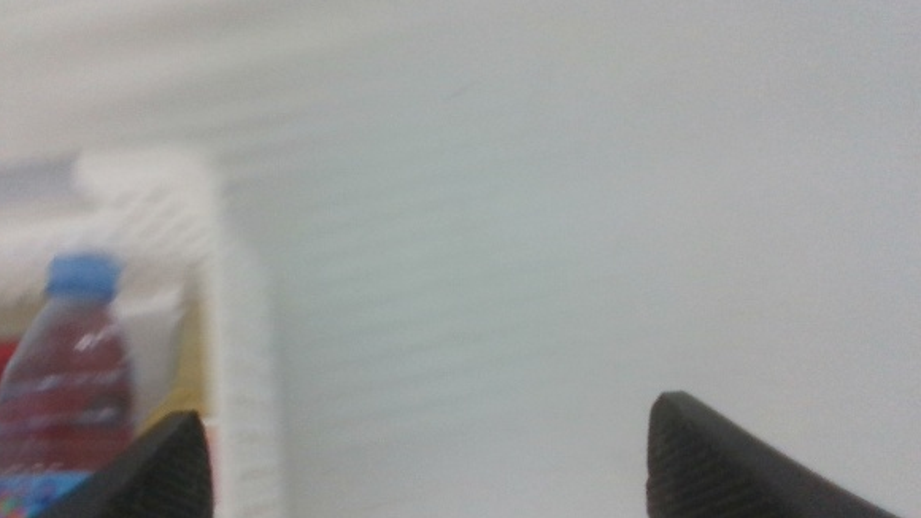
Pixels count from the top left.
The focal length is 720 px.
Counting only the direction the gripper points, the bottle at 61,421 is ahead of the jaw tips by 17.7 centimeters.
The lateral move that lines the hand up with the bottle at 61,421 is 15.9 centimeters to the left.
